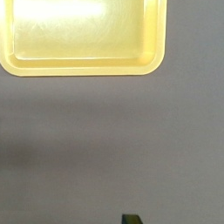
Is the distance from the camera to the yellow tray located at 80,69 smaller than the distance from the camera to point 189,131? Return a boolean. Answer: True
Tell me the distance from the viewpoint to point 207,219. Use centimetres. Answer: 66.3 cm.
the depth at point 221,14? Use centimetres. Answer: About 59.1 cm.
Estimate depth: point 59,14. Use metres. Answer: 0.533 m or so.
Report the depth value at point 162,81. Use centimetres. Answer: It's roughly 59.2 cm from the lens.
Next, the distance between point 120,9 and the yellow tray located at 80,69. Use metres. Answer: It comes to 0.118 m.
